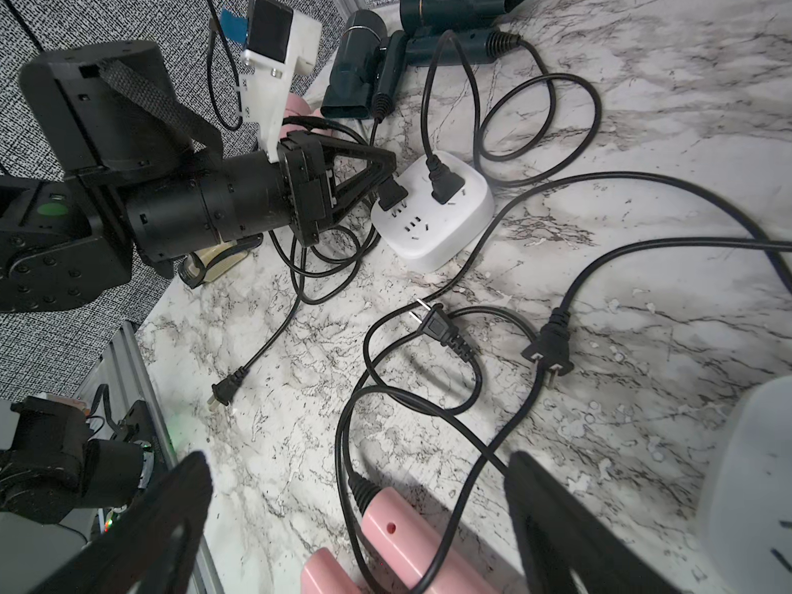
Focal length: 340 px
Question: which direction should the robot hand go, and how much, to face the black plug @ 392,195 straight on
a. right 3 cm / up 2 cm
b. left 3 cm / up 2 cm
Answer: a

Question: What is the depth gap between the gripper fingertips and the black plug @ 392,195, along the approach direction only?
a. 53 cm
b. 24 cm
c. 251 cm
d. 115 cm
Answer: b

